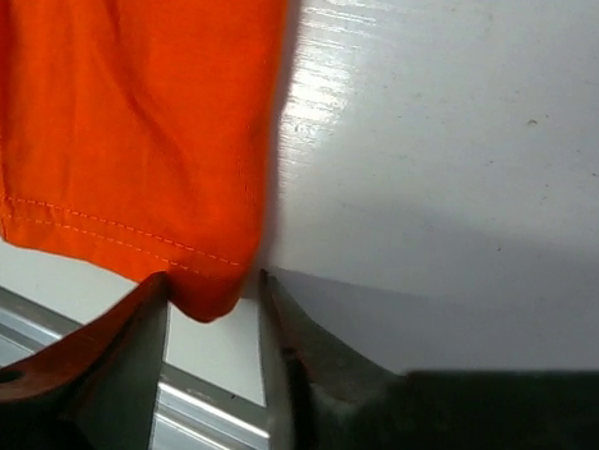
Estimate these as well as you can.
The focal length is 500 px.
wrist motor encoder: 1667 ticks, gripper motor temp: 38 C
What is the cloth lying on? The orange cloth is lying on a glossy white surface.
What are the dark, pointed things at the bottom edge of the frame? They look like the two fingers of the gripper.
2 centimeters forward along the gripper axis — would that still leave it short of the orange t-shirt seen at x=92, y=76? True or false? true
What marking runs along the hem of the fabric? Two roughly parallel rows of light stitching run along the hem.
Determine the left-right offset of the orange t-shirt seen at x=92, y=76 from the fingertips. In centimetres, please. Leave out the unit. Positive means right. -3.4
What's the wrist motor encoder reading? 1667 ticks
